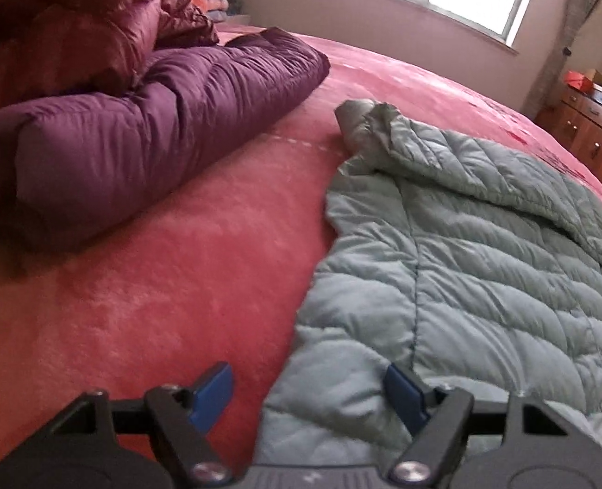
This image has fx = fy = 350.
> distance camera the spot at x=483, y=237
25.1 cm.
> farther from camera: the spot at x=548, y=83 or the spot at x=46, y=269?
The spot at x=548, y=83.
> Am I right that the spot at x=423, y=59 is closer to the camera than the spot at x=235, y=189, or not? Reply YES or NO.
NO.
> I want to know how far the spot at x=539, y=322 is from the camera.
18.3 cm.
> If I'm looking through this camera, how far away is the spot at x=302, y=326?
15.8 cm.
